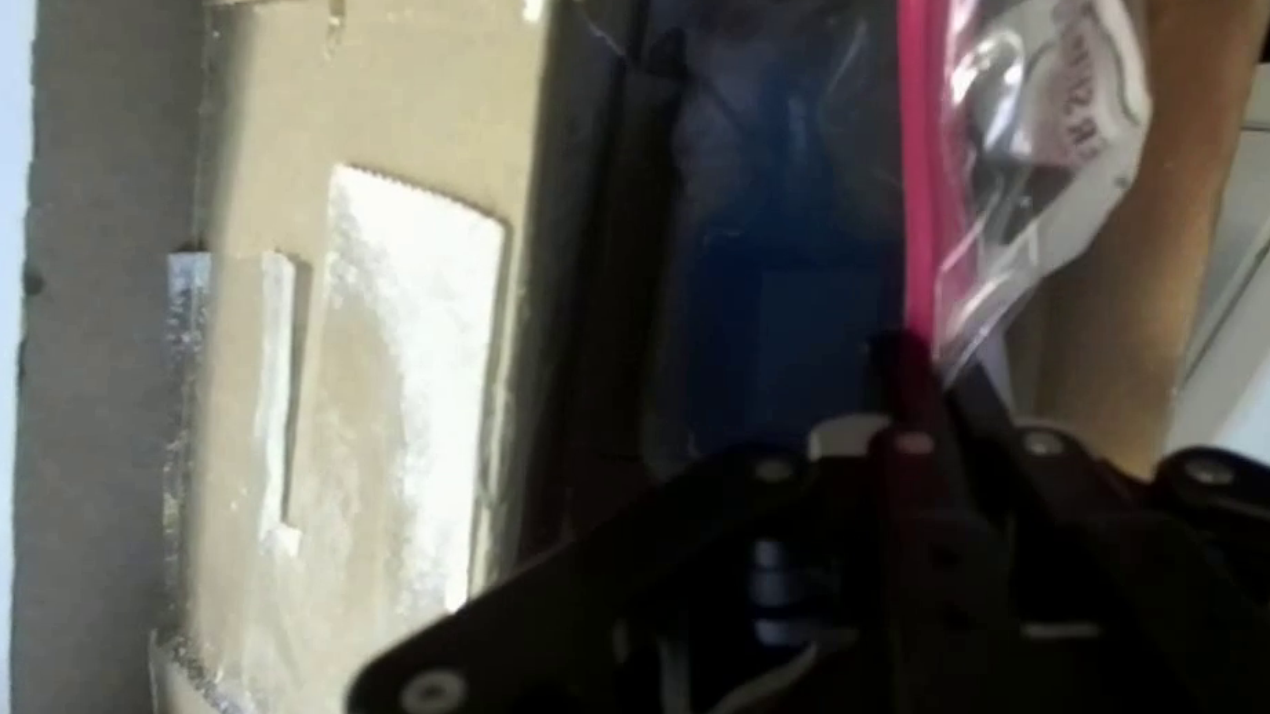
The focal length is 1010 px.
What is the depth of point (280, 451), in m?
0.189
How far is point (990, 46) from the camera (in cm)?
14.3
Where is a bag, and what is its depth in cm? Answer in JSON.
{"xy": [1041, 95], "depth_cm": 14.5}
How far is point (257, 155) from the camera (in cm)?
19.4
